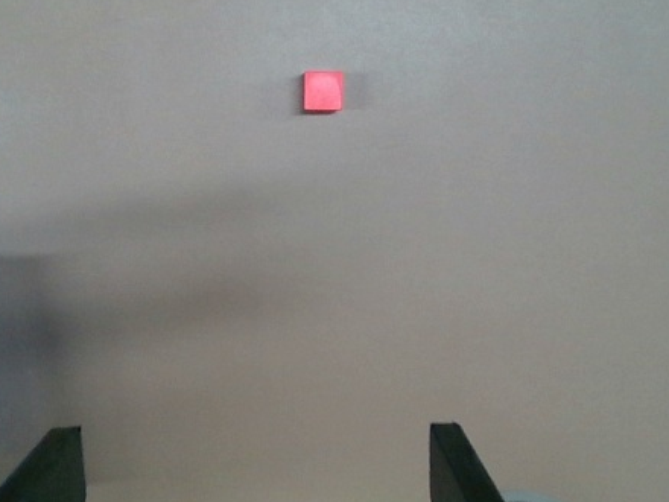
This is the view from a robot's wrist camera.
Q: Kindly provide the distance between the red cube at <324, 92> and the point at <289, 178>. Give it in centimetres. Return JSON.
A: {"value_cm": 9.6}
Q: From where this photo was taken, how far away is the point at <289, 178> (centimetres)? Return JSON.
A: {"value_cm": 58.4}
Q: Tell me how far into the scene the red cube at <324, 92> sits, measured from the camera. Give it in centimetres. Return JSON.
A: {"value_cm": 53.5}
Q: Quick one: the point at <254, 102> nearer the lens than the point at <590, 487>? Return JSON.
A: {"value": true}
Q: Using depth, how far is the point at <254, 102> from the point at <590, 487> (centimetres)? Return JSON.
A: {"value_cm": 57.0}
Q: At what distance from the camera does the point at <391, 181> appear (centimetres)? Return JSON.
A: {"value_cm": 59.4}
